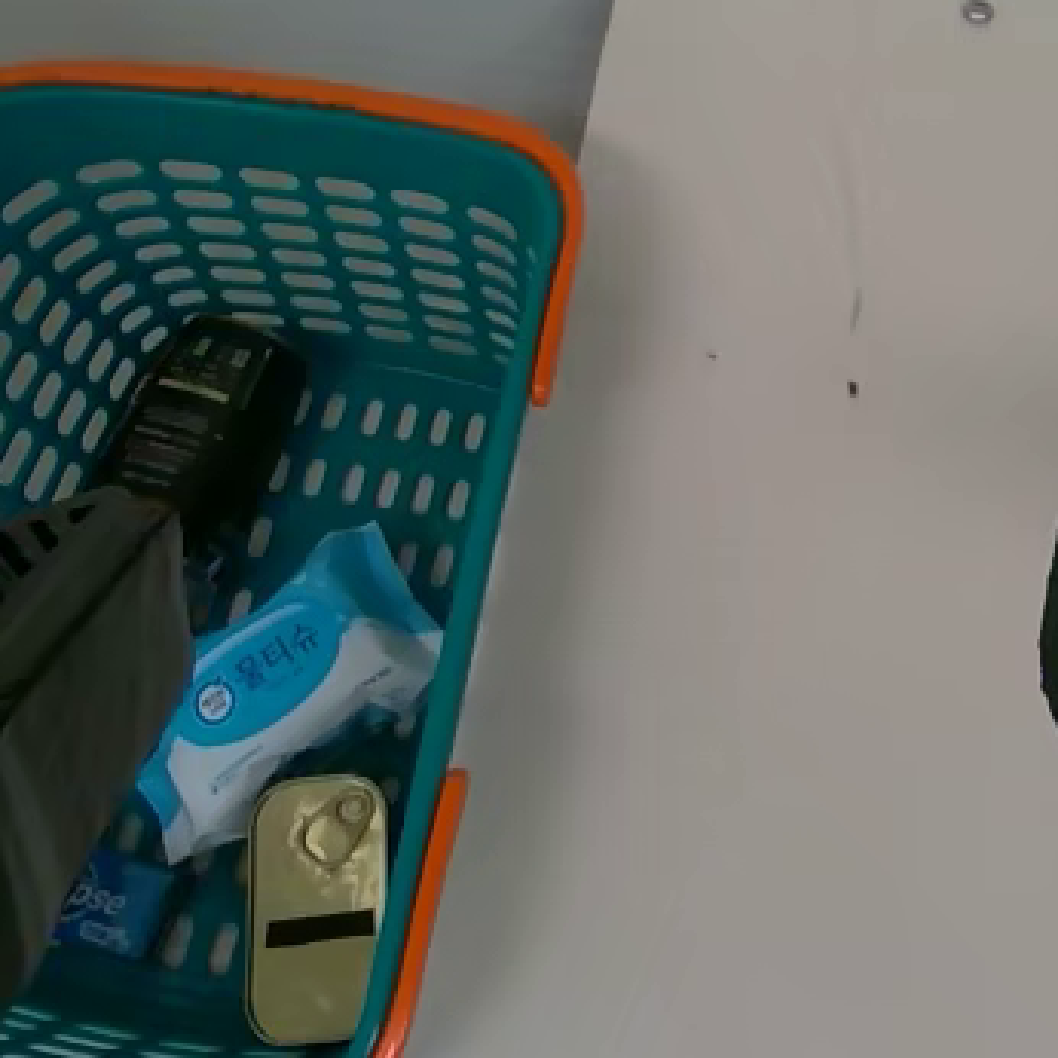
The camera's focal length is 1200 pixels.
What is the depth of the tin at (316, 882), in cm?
45.1
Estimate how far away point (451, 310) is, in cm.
58.2
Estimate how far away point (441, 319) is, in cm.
58.9
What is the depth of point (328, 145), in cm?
49.4
